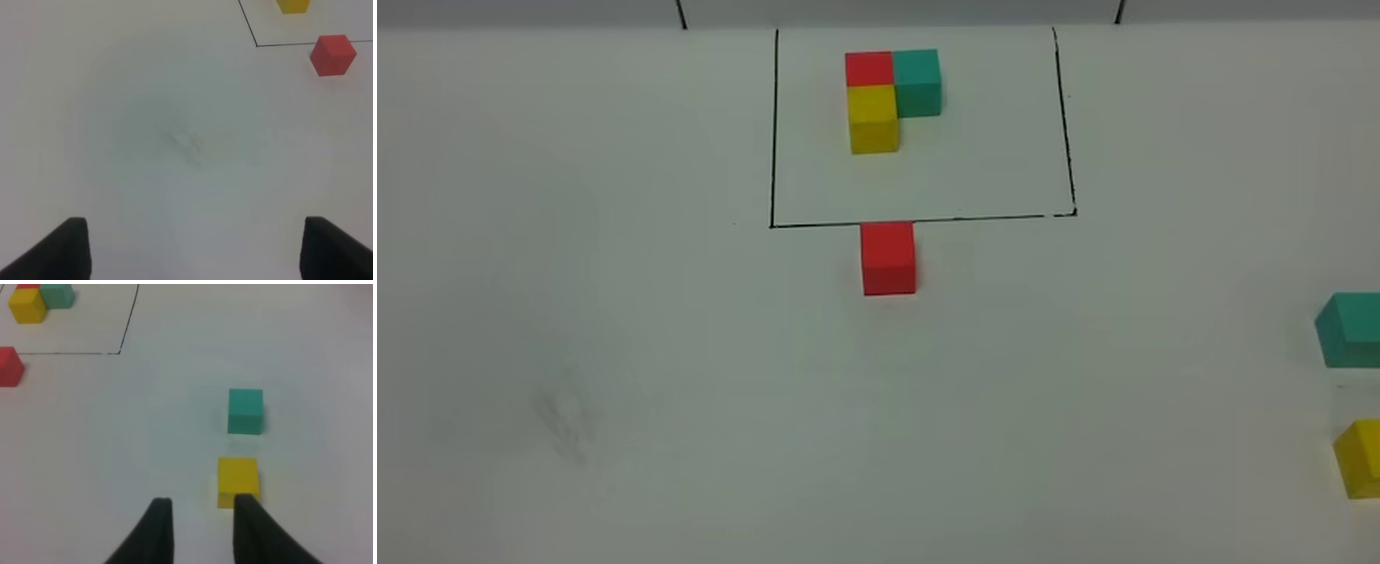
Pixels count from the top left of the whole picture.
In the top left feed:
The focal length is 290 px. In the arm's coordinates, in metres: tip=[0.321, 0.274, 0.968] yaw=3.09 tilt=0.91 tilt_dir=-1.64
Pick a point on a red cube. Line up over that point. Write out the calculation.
Red cube: pixel (332, 55)
Going straight down, the gripper lands at: (182, 277)
Offset right in the picture ≈ 0.208 m
Offset up in the picture ≈ 0.277 m
Picture right, in the arm's axes = (cos(yaw), sin(yaw)) = (cos(3.09), sin(3.09)) = (-0.999, 0.052)
Picture up, in the arm's axes = (-sin(yaw), cos(yaw)) = (-0.052, -0.999)
Move = offset right × picture right + offset up × picture up = 0.208 × (-0.999, 0.052) + 0.277 × (-0.052, -0.999) = (-0.222, -0.266) m
Goal = tip + move = (0.321, 0.274) + (-0.222, -0.266) = (0.099, 0.008) m
Length of the move = √((-0.222)² + (-0.266)²) = 0.346 m
Lined up to begin with (within 0.02 m)? 0.346 ≥ 0.02, so no
